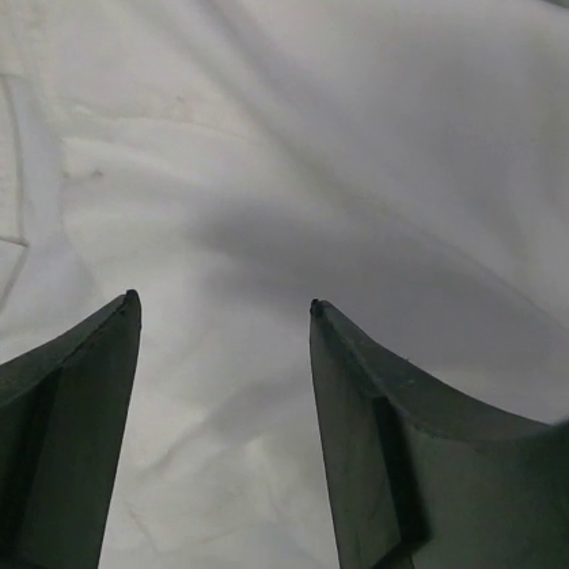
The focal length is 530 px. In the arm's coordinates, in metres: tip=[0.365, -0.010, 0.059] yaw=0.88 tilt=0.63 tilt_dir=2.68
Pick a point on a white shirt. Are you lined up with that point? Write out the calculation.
White shirt: at (239, 120)
Going straight down, the gripper lands at: (250, 262)
Gap right in the image ≈ -0.004 m
Gap up in the image ≈ 0.051 m
Image right, in the arm's axes = (cos(yaw), sin(yaw)) = (cos(0.88), sin(0.88)) = (0.637, 0.771)
Image up, in the arm's axes = (-sin(yaw), cos(yaw)) = (-0.771, 0.637)
Move = gap right × image right + gap up × image up = -0.004 × (0.637, 0.771) + 0.051 × (-0.771, 0.637) = (-0.042, 0.029) m
Target = tip + move = (0.365, -0.010) + (-0.042, 0.029) = (0.323, 0.019) m
Length of the move = √((-0.042)² + 0.029²) = 0.051 m
Lined up (within 0.02 m)? 0.051 ≥ 0.02, so no
